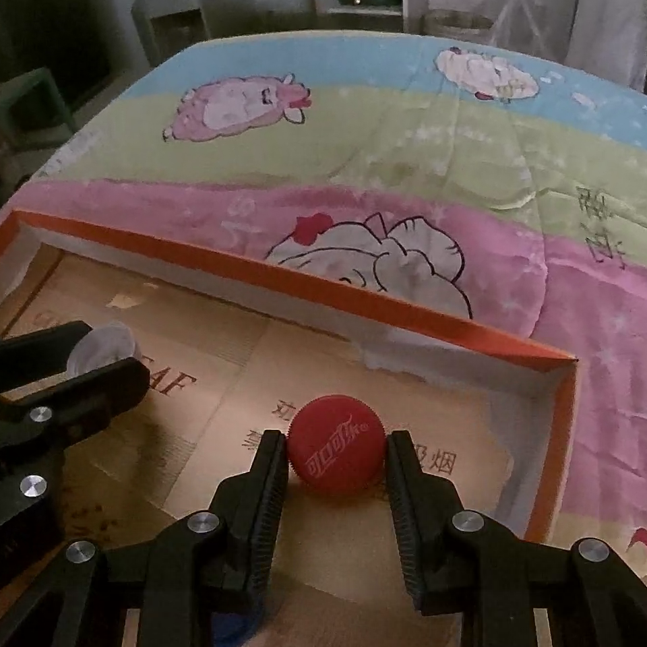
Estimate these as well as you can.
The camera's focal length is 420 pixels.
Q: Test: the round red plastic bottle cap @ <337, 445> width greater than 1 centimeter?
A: Yes
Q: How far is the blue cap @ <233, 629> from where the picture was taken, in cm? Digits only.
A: 9.4
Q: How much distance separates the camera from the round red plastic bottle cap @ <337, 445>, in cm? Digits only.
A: 11.3
